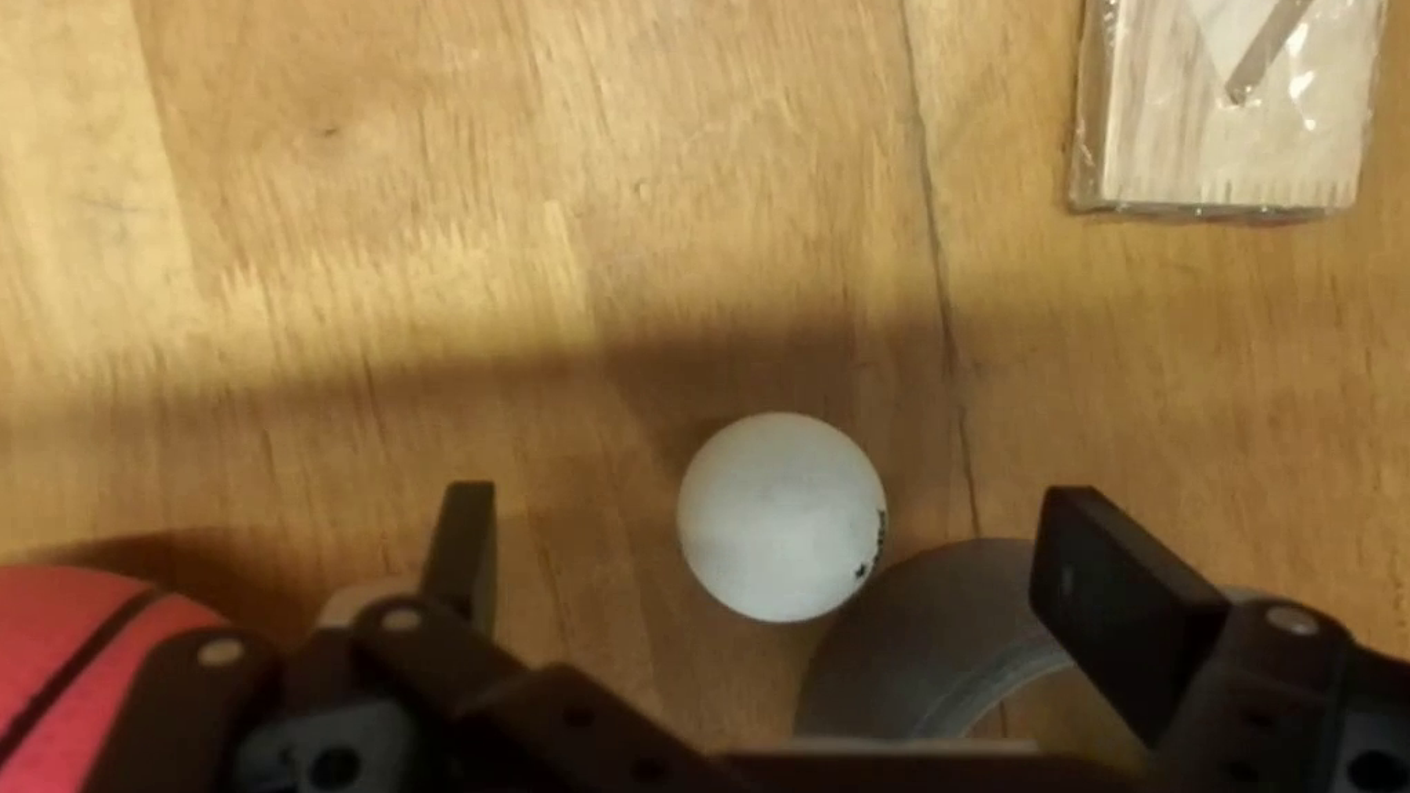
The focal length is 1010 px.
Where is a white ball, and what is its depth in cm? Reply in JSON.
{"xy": [778, 493], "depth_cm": 17.4}
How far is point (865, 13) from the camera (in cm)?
20.7
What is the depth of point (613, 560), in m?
0.216
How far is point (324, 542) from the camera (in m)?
0.212
